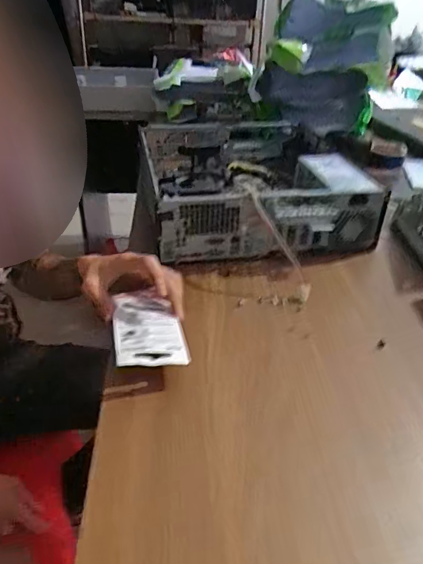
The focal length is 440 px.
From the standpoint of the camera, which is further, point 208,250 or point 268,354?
point 208,250

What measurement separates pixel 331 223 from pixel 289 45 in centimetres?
53.1

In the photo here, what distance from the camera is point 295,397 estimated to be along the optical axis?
1.476 feet

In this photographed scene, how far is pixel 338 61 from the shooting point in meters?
1.008

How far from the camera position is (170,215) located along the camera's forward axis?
583 mm

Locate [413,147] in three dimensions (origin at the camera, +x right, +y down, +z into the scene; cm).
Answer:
(46.5, -30.9, 102.4)

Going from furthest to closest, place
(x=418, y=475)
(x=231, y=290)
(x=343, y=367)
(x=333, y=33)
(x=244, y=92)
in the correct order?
(x=244, y=92), (x=333, y=33), (x=231, y=290), (x=343, y=367), (x=418, y=475)

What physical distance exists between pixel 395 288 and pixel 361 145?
1.555 ft

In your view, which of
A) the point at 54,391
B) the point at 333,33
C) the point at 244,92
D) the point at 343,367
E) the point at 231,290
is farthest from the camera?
the point at 244,92

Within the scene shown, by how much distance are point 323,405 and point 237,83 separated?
947 millimetres

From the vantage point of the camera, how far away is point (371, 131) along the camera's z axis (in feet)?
3.405

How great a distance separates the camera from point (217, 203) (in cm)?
59.6

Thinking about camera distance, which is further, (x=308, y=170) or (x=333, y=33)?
(x=333, y=33)

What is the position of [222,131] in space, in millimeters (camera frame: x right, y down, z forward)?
(25, -329, 973)

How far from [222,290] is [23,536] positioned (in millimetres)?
433

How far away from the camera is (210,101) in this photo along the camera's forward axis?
1.193 meters

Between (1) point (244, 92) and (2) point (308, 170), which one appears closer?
(2) point (308, 170)

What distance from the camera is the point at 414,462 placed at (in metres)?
0.393

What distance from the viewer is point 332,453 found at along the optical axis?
1.343ft

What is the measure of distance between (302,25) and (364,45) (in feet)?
0.472

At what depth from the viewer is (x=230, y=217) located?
61.1 centimetres

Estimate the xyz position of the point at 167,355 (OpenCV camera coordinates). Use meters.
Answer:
(-0.044, 0.073, 0.442)

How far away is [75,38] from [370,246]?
165.7 cm
